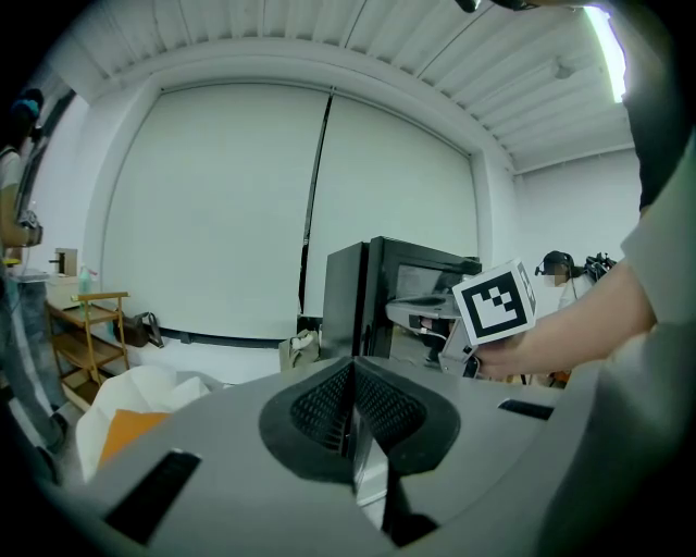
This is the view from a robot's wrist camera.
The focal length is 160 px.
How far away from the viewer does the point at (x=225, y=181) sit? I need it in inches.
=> approx. 31.9 in
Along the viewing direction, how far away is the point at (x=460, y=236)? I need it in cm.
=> approx. 143.4 cm
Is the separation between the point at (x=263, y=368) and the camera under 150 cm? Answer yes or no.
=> yes
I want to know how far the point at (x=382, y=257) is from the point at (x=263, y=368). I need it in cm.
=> approx. 103.2 cm
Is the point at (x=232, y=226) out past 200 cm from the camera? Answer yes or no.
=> no
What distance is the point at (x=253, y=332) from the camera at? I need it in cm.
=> approx. 94.1 cm
